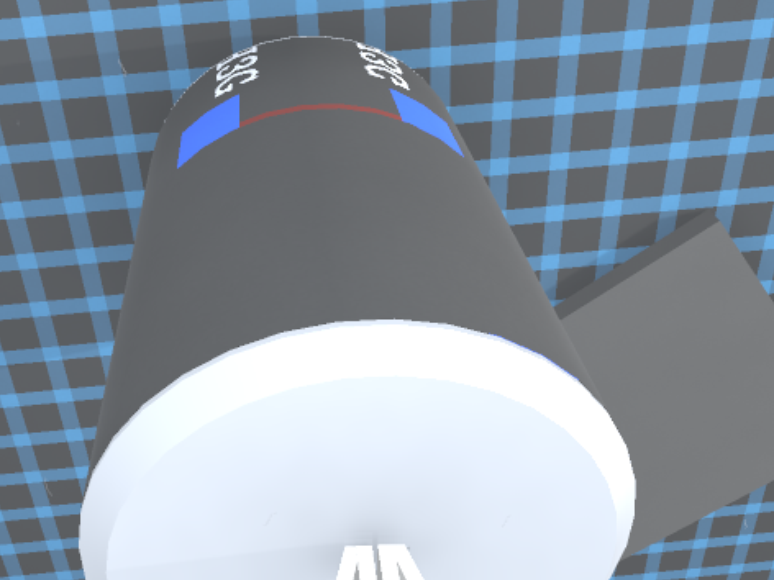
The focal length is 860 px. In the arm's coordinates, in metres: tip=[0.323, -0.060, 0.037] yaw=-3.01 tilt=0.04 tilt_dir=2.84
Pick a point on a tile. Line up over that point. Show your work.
Tile: at (699, 377)
Where the gripper would land: (373, 554)
Gap right in the image ≈ 0.108 m
Gap up in the image ≈ -0.068 m, after correcting for the viewing angle (in raw pixels, the point is above the landing spot)
Image right, in the arm's axes = (cos(yaw), sin(yaw)) = (cos(-3.01), sin(-3.01)) = (-0.991, -0.131)
Image up, in the arm's axes = (-sin(yaw), cos(yaw)) = (0.131, -0.991)
Move = gap right * image right + gap up * image up = 0.108 * (-0.991, -0.131) + (-0.068) * (0.131, -0.991) = (-0.116, 0.053) m
New position = tip + move = (0.323, -0.060) + (-0.116, 0.053) = (0.207, -0.007) m
Distance to move = sqrt((-0.116)^2 + 0.053^2) = 0.128 m
Lined up before moving (within 0.02 m)? 0.128 >= 0.02, so no
